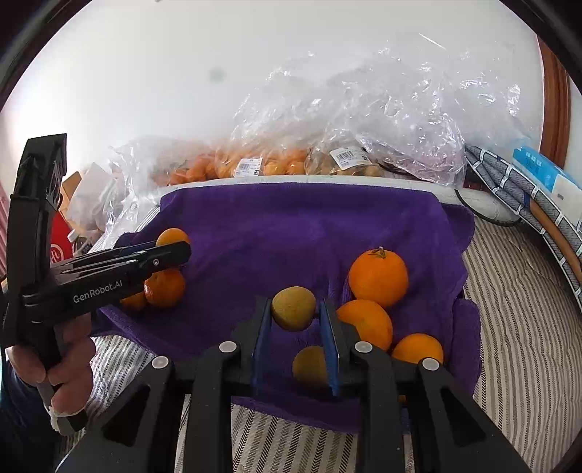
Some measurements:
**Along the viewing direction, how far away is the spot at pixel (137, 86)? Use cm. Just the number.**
33.7

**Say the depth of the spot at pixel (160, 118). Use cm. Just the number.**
39.4

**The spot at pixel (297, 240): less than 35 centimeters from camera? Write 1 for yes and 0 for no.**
1

